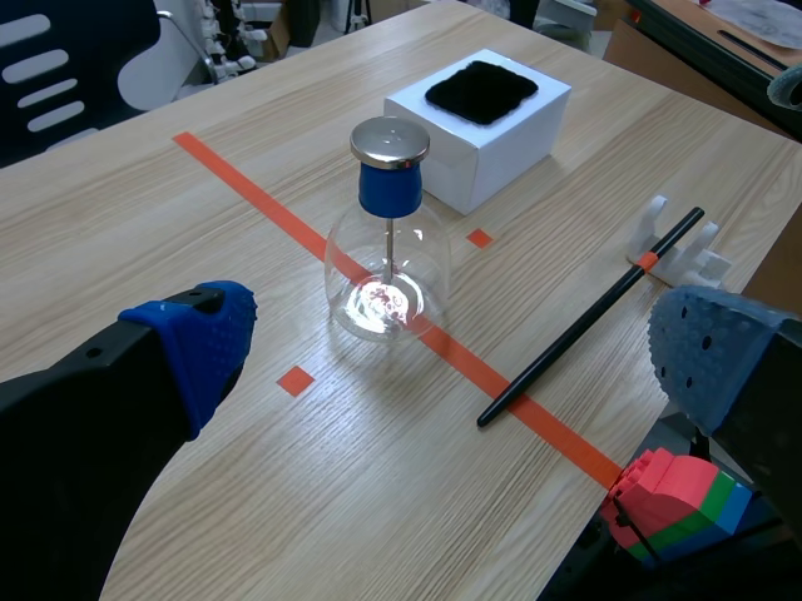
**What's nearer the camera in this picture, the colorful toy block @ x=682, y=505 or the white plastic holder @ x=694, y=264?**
Going with the colorful toy block.

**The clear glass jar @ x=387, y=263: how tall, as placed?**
I'd say 6 inches.

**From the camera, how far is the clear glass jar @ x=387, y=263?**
Roughly 13 inches from the viewpoint.

